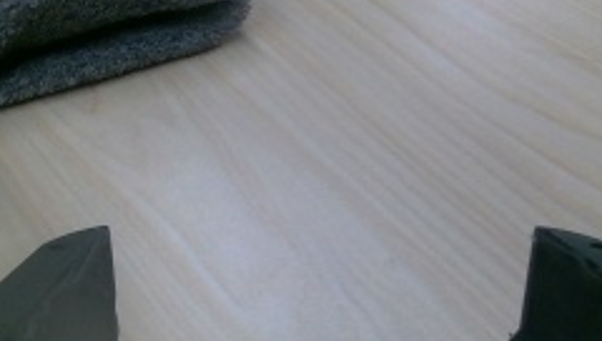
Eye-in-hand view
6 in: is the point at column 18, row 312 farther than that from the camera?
no

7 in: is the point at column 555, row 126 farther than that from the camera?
yes

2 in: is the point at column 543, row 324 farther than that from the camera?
yes

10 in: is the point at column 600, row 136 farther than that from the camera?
no

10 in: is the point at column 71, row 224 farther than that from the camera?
no

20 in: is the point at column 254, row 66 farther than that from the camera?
no

